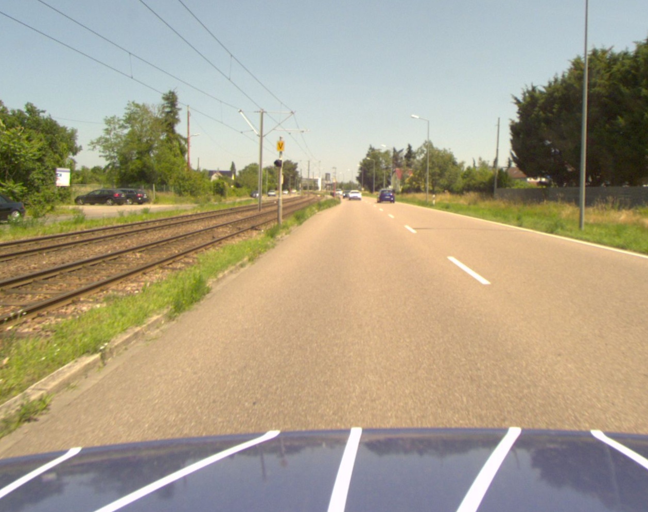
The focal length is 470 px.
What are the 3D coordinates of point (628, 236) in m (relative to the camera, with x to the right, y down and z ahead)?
(9.41, -0.60, 13.83)

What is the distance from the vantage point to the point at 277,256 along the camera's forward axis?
39.2 feet

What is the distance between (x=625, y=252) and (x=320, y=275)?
7.69 m

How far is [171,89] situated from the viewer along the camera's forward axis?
72903 millimetres

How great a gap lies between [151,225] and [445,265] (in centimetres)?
1520

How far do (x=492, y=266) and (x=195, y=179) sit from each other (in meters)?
48.9

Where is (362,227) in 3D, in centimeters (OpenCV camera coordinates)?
(177, -132, 2050)

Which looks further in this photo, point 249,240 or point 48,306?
point 249,240

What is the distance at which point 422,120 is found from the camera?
4299cm

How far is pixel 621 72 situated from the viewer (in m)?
24.2

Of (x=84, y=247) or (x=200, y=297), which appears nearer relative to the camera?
(x=200, y=297)

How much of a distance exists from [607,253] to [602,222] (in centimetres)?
928

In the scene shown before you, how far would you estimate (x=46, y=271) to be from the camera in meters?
9.87

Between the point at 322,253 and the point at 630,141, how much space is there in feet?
71.1

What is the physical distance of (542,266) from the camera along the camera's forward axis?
9.66 m

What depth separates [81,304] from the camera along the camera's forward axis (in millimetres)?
7087

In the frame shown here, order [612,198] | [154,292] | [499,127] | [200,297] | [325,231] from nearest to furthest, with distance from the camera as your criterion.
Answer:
[200,297], [154,292], [325,231], [612,198], [499,127]

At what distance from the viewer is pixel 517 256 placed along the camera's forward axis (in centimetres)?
1100

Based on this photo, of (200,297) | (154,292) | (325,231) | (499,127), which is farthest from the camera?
(499,127)

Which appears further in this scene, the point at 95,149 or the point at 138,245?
the point at 95,149

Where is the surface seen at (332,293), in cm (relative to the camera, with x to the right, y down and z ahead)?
(18, 59, 792)

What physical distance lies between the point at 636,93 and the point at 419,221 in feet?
46.1

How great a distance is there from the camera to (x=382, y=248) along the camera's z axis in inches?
516
